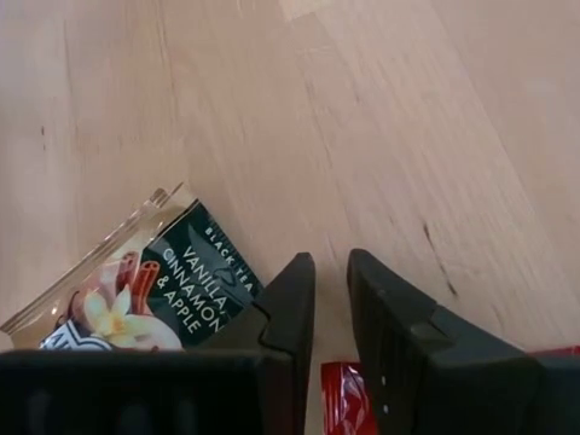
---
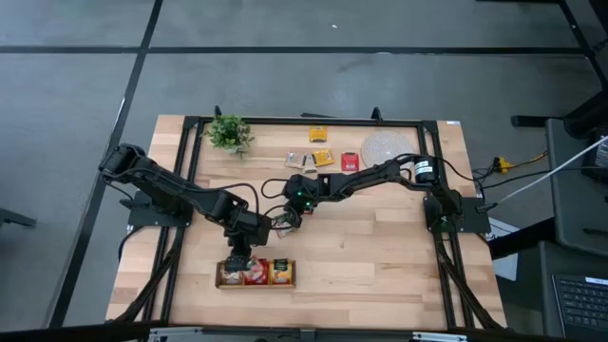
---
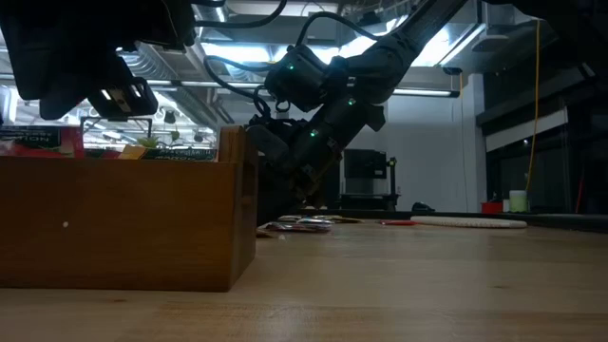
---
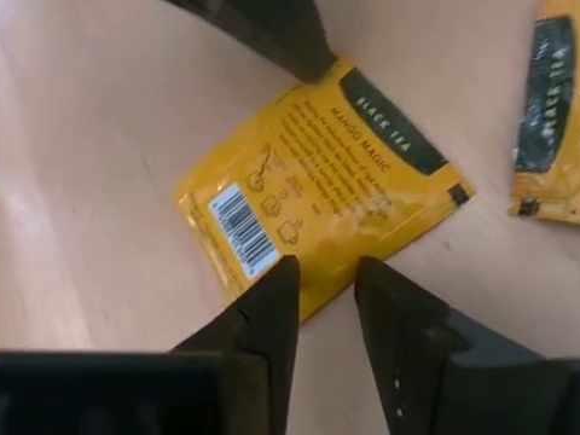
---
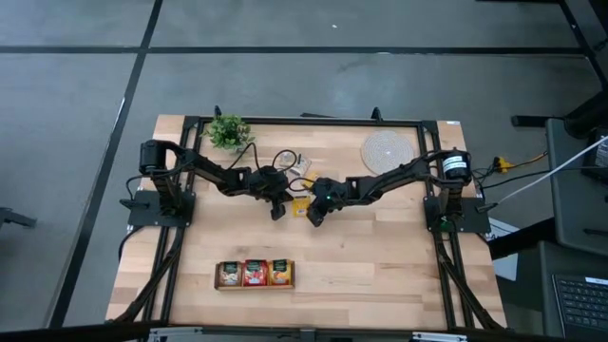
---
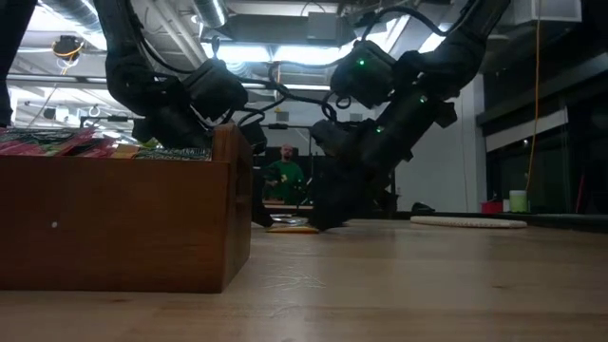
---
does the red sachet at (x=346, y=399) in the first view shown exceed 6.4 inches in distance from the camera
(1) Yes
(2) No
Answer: 2
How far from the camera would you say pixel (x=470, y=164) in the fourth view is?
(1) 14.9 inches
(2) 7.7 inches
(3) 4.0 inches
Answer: 3
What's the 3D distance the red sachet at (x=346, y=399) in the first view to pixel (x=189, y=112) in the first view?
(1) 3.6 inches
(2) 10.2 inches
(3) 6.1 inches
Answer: 1
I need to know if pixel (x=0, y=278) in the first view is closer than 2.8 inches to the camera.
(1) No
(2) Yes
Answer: 1
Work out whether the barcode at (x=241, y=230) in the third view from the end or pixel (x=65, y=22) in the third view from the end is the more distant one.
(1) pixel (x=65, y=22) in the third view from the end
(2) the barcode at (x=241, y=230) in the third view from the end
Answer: 1
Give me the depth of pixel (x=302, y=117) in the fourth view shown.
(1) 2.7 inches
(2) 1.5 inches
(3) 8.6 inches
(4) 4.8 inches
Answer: 4
